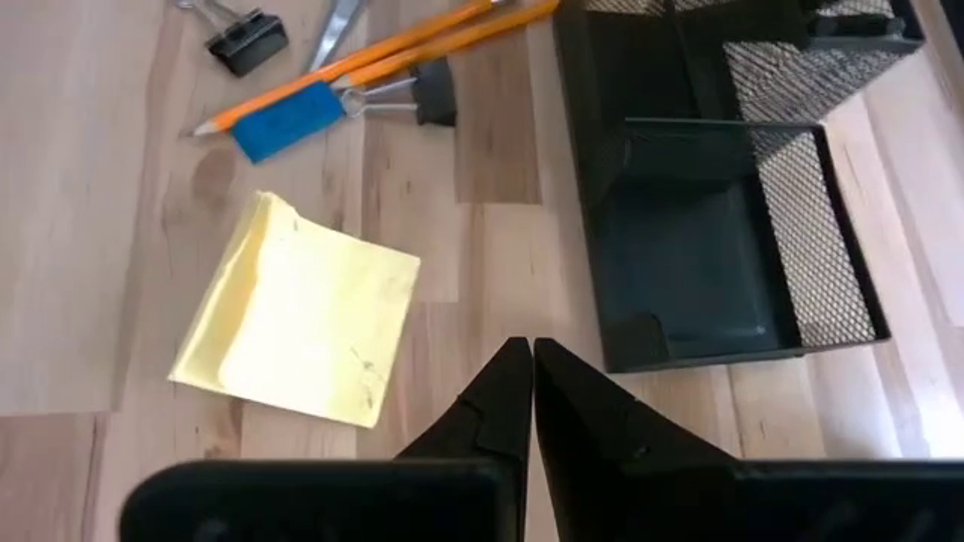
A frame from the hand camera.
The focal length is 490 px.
How far back from the lens is the blue eraser near (276, 127)? A rough figure will do.
=> 0.22m
What is the length of the blue eraser near (276, 127) at its widest or tallest, whichever is longer? A rough figure will do.
=> 0.05m
How far is it from the organizer near (704, 80) over to the blue eraser near (276, 127)? A rough figure will do.
=> 0.20m
Find the depth of the organizer near (704, 80). A rough figure will do.
=> 0.24m
